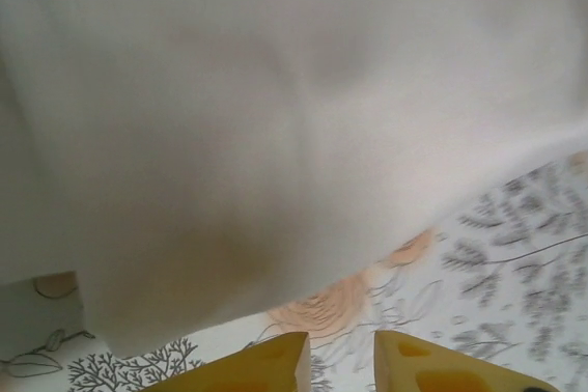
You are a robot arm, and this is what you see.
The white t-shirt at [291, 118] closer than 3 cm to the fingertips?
No.
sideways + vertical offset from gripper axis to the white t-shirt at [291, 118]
Left by 1.3 cm, up by 4.5 cm.
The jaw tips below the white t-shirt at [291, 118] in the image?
Yes.
